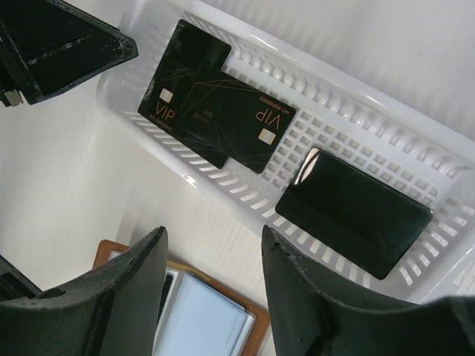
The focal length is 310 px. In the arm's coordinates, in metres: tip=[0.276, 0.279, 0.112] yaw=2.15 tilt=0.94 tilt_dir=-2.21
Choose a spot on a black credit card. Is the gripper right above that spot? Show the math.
Black credit card: pixel (370, 222)
Where the gripper would land: (268, 218)
Gap right in the picture: about 0.070 m
Gap up in the picture: about 0.001 m
Picture right, in the arm's axes = (cos(yaw), sin(yaw)) = (cos(2.15), sin(2.15)) = (-0.547, 0.837)
Picture up, in the arm's axes = (-sin(yaw), cos(yaw)) = (-0.837, -0.547)
Move = gap right * picture right + gap up * picture up = 0.070 * (-0.547, 0.837) + 0.001 * (-0.837, -0.547) = (-0.039, 0.058) m
Target = tip + move = (0.276, 0.279) + (-0.039, 0.058) = (0.237, 0.337) m
Length of the move = sqrt((-0.039)^2 + 0.058^2) = 0.070 m
Lined up (within 0.02 m)? 0.070 >= 0.02, so no
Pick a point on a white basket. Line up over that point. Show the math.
White basket: pixel (344, 118)
Where the gripper would land: (268, 218)
Gap right in the picture: about 0.054 m
Gap up in the picture: about 0.071 m
Picture right, in the arm's axes = (cos(yaw), sin(yaw)) = (cos(2.15), sin(2.15)) = (-0.547, 0.837)
Picture up, in the arm's axes = (-sin(yaw), cos(yaw)) = (-0.837, -0.547)
Move = gap right * picture right + gap up * picture up = 0.054 * (-0.547, 0.837) + 0.071 * (-0.837, -0.547) = (-0.089, 0.006) m
Target = tip + move = (0.276, 0.279) + (-0.089, 0.006) = (0.187, 0.285) m
Length of the move = sqrt((-0.089)^2 + 0.006^2) = 0.089 m
Lined up before the move (within 0.02 m)? 0.089 >= 0.02, so no
